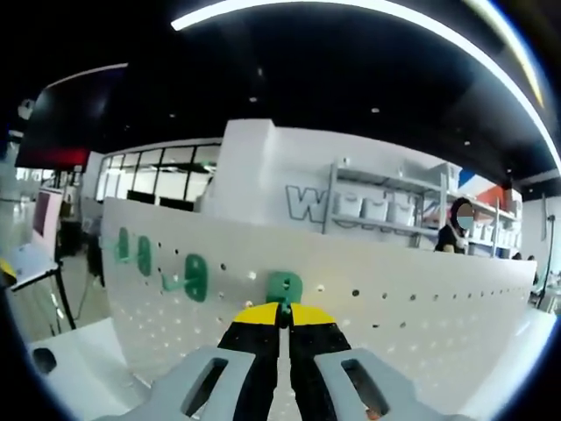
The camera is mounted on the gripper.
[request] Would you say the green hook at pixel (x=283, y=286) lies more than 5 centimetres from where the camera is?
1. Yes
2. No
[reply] 1. Yes
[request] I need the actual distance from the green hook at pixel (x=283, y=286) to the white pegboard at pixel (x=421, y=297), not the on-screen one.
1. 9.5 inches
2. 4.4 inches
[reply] 2. 4.4 inches
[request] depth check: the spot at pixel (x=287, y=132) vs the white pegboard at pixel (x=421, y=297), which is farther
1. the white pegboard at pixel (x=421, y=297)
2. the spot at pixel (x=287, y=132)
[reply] 2. the spot at pixel (x=287, y=132)
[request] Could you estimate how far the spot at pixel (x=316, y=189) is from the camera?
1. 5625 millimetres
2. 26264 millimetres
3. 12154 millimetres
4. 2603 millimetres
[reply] 4. 2603 millimetres
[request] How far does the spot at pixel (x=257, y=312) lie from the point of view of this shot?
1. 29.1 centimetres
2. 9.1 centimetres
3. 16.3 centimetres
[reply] 2. 9.1 centimetres
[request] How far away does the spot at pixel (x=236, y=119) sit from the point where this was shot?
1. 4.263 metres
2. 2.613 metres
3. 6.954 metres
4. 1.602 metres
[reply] 2. 2.613 metres
